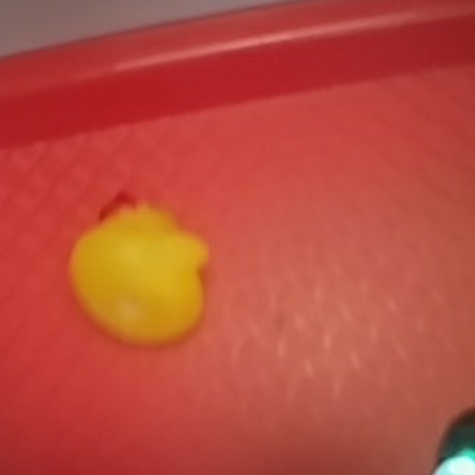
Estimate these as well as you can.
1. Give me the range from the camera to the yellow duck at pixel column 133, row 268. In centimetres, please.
14.5 cm
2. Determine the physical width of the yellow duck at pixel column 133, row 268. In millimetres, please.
33 mm
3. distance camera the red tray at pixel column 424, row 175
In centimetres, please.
16.3 cm
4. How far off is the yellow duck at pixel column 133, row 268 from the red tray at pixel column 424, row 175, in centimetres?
7.9 cm
